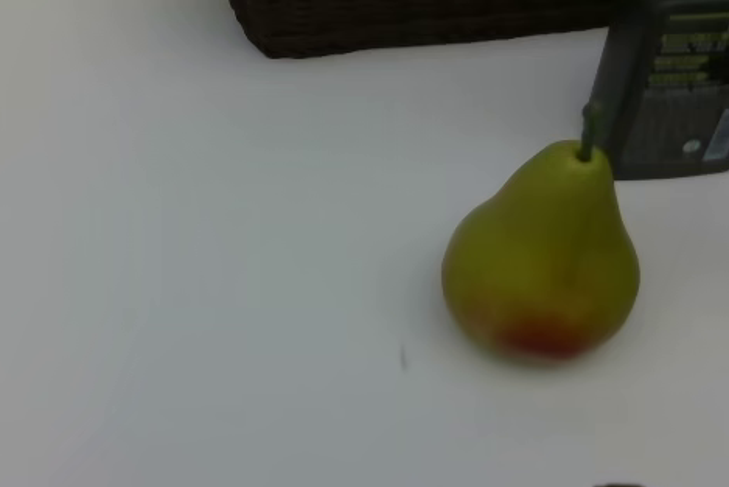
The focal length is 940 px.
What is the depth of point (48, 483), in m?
0.34
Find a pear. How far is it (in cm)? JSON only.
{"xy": [543, 274], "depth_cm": 33.0}
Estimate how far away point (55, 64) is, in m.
0.49
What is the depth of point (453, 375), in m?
0.37
